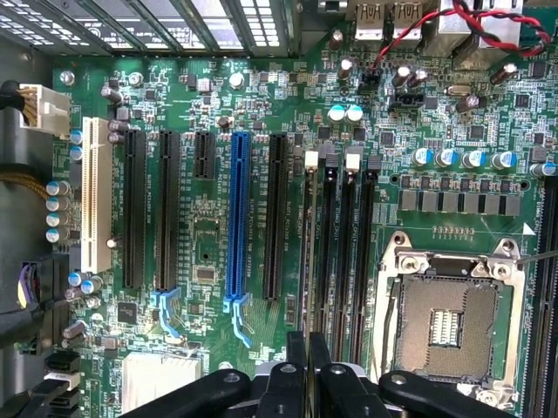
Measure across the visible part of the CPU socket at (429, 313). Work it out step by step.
Actual size: about 7.9 cm
Edges: (373, 309), (521, 322)
Apparent size = sqrt((521 - 373)^2 + (322 - 309)^2) = 149 px
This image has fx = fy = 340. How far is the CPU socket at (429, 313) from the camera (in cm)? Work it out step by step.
Distance = focal length * actual size / apparent size = 340 * 7.9 / 149 = 18.0 cm
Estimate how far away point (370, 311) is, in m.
0.191
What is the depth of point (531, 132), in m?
0.178
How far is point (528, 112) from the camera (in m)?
0.177
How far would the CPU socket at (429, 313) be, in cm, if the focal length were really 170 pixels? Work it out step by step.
Distance = focal length * actual size / apparent size = 170 * 7.9 / 149 = 9.0 cm
